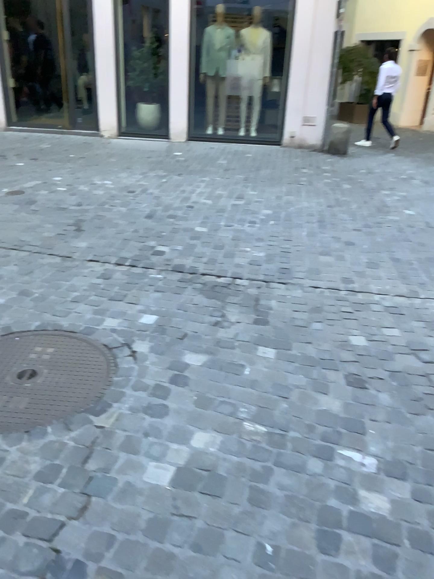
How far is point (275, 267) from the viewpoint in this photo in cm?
344

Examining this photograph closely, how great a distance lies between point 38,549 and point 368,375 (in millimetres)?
1548

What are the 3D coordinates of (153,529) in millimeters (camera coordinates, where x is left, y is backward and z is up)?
(187, -1446, -737)

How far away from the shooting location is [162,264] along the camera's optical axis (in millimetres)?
3369

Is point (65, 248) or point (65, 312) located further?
point (65, 248)

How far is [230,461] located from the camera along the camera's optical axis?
173cm

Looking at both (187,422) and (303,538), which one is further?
(187,422)

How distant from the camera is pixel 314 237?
405 cm

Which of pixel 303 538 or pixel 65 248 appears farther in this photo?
pixel 65 248

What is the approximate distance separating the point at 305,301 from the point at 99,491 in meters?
1.78

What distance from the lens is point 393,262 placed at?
11.9 feet

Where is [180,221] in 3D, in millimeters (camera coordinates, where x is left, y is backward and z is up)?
(308, -4215, 537)

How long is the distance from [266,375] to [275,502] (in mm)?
719

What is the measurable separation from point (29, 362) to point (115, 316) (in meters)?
0.56

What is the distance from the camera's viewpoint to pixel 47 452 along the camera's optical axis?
1.71 m

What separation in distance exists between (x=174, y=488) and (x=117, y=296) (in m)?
1.49

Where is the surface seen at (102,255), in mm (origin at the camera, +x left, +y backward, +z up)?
(823, -3469, 198)

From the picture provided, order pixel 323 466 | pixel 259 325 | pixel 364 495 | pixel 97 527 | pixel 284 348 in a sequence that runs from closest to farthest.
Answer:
pixel 97 527 < pixel 364 495 < pixel 323 466 < pixel 284 348 < pixel 259 325

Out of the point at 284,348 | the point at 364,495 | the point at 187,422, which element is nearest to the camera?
the point at 364,495

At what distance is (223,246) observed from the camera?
3.75 m

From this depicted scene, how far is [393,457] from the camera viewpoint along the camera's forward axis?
1.78 meters

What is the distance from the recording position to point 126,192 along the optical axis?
16.1ft

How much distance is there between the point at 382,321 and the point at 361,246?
127 centimetres
